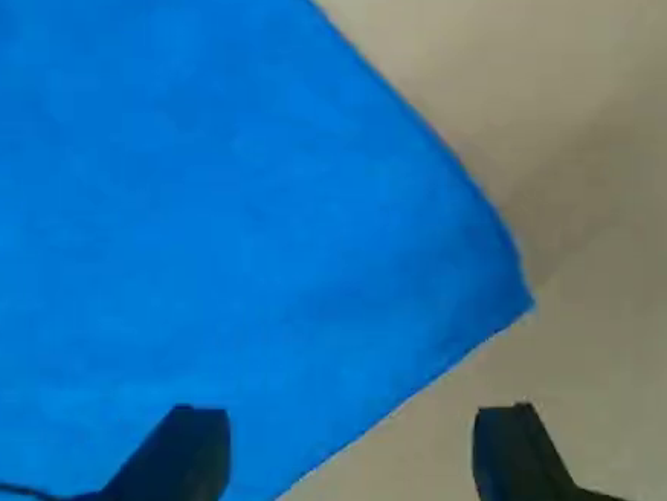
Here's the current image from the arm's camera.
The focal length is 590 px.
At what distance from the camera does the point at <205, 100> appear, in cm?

26.4

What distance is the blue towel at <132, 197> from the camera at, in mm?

282

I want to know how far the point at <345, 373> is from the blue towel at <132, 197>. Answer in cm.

13.3

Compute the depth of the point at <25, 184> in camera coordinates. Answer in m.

0.284

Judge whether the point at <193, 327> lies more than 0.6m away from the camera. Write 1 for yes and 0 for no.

0

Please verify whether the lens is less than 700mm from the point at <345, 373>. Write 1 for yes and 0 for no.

1

